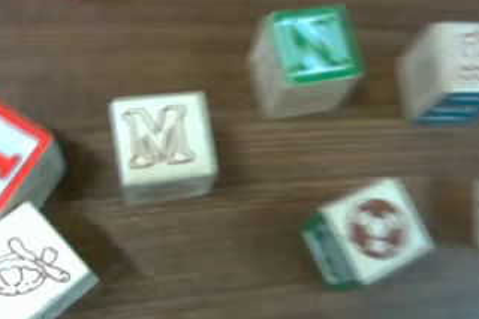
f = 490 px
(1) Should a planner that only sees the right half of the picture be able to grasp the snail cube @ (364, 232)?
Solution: yes
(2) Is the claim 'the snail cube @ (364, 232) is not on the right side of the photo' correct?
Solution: no
